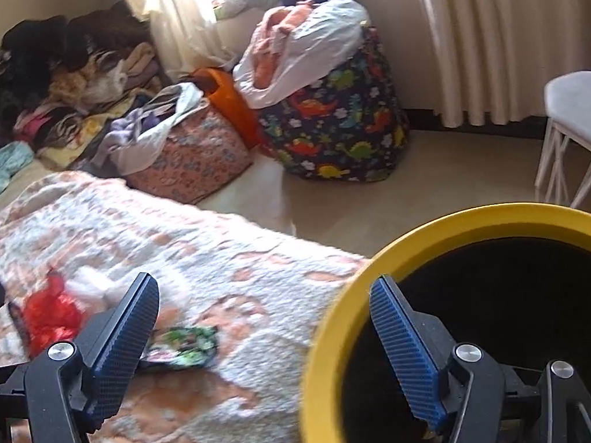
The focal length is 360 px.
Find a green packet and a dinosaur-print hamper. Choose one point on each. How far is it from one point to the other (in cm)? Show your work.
Green packet: at (172, 347), depth ≈ 25.2 cm
Dinosaur-print hamper: at (342, 127), depth ≈ 108.5 cm
Gap across the image ≈ 44.7 cm
Depth gap = 108.5 - 25.2 = 83.3 cm
Distance = √(gap across the image² + depth gap²) = √(44.7² + 83.3²) = 94.5 cm
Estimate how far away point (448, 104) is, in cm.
105.1
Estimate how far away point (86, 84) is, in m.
1.542
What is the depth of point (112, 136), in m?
1.352
